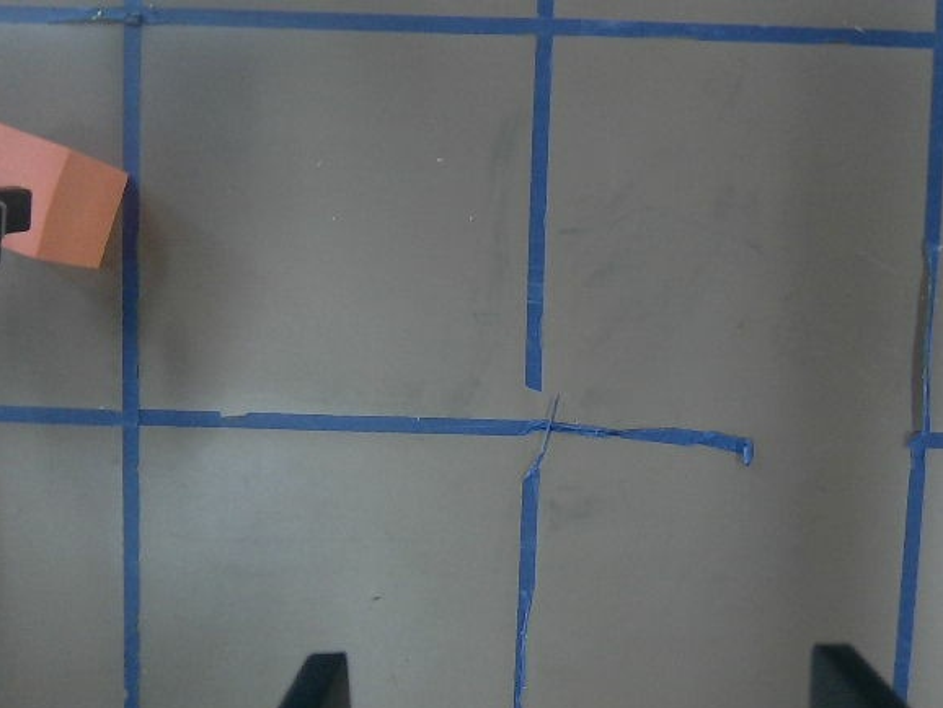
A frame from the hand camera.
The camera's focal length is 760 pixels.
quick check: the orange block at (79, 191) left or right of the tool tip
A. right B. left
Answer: B
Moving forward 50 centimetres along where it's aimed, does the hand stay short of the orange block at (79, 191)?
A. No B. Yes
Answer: A
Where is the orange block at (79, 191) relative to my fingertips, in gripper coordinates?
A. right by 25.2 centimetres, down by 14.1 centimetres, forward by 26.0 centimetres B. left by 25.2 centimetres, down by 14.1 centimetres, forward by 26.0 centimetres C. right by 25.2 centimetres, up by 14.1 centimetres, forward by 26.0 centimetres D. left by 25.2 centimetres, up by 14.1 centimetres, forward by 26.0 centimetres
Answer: D
